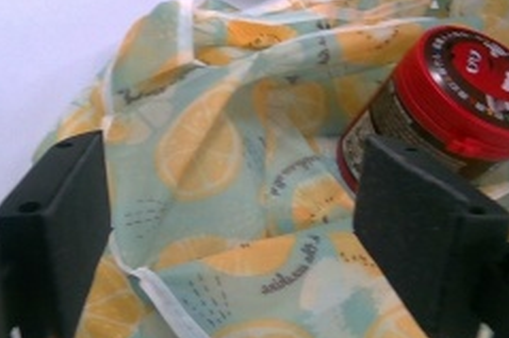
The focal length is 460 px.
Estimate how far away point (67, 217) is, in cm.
8.2
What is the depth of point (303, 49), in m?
0.19
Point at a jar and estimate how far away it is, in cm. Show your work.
Position in the image: (433, 120)
Endpoints: (385, 80), (489, 169)
Span in pixels = sqrt((489 - 385)^2 + (169 - 80)^2) = 137 px
Actual span: about 5.6 cm
Distance = focal length * actual span / span in pixels = 460 * 5.6 / 137 = 18.8 cm
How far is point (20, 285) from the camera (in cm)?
7.8
